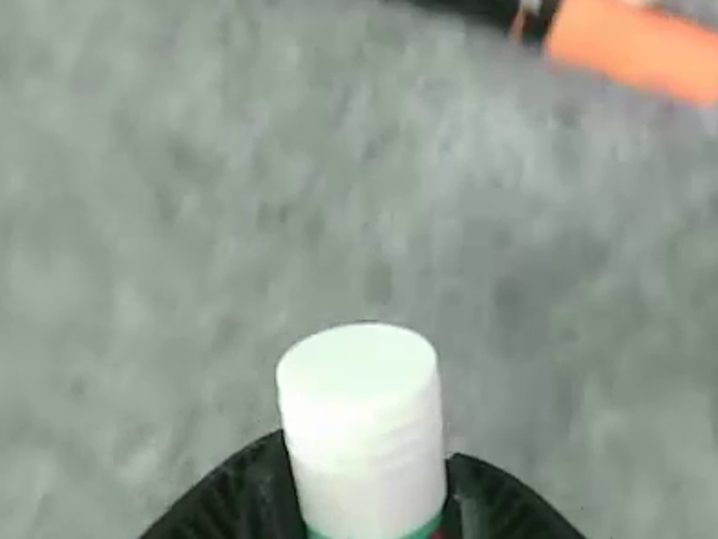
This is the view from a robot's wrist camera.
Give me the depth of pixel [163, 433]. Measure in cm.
16.4
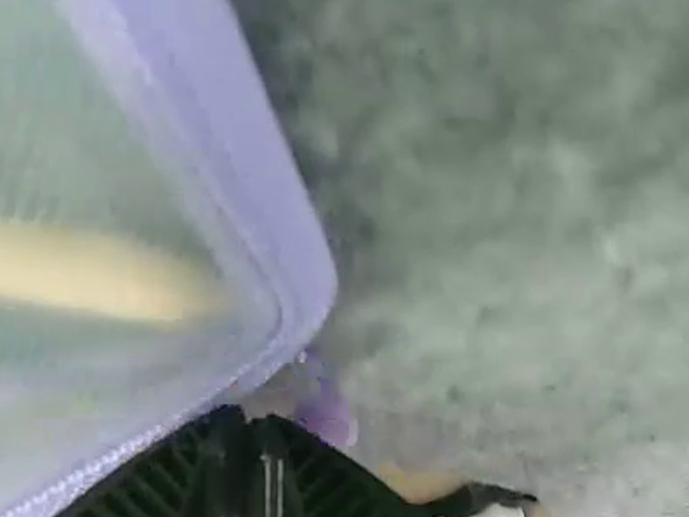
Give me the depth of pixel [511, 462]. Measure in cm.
18.9
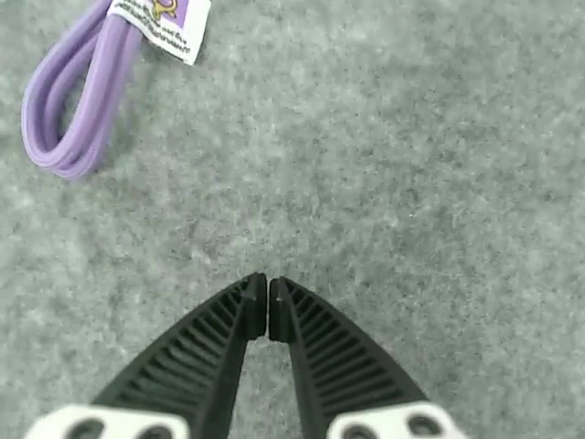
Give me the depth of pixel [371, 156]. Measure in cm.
14.5
